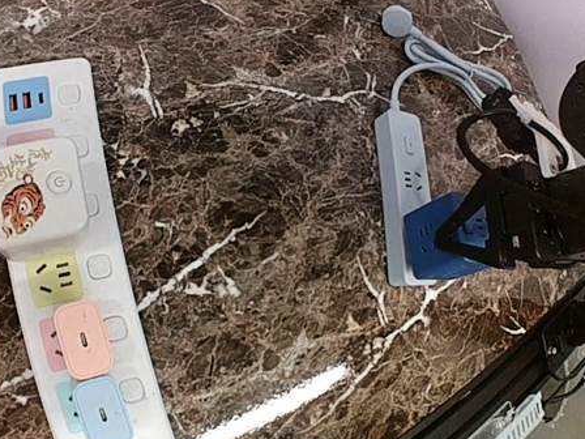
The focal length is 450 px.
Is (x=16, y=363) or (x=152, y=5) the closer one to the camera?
(x=16, y=363)

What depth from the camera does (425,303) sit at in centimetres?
43.6

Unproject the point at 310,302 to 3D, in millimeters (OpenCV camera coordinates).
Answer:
(15, 69, 373)

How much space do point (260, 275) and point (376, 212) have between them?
0.453 feet

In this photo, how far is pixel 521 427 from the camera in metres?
0.48

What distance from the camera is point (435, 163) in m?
0.48

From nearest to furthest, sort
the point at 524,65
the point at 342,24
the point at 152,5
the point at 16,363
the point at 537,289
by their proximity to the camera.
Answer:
the point at 16,363, the point at 152,5, the point at 342,24, the point at 537,289, the point at 524,65

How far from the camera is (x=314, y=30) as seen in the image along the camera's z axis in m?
0.44

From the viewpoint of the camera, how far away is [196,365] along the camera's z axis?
0.32 m

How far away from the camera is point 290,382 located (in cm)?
34.9

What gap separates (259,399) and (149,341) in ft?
0.32

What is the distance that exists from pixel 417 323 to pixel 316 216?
150 mm

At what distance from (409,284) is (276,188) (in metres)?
0.15

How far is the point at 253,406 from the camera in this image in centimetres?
33.0

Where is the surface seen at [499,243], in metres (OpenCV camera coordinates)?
(0.138, 0.015, 0.277)

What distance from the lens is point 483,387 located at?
0.46 m

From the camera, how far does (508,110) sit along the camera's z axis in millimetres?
304

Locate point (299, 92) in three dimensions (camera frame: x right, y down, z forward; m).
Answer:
(0.008, -0.121, 0.416)

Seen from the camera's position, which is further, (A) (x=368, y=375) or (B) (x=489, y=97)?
(A) (x=368, y=375)

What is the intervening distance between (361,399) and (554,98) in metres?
0.64

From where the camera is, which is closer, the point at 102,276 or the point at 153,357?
the point at 102,276

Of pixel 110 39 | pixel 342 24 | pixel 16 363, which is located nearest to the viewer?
pixel 16 363

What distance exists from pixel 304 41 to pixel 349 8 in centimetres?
9.3
